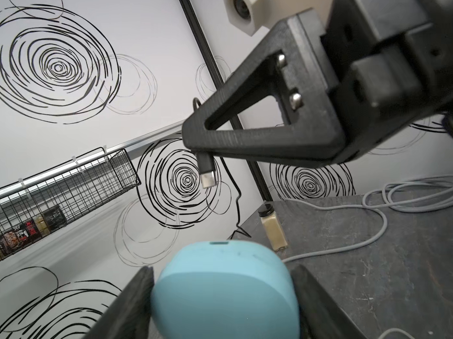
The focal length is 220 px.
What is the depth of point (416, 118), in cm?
8.5
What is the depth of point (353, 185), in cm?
69.3
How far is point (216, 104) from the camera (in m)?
0.12
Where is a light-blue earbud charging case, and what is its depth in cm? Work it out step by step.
Pixel: (224, 289)
Opposite edges: (152, 289), (294, 289)
Size in the image = 294 - 152 = 142 px
Physical size ≈ 5.2 cm
Depth = focal length × physical size / size in the image = 220 × 5.2 / 142 = 8.1 cm
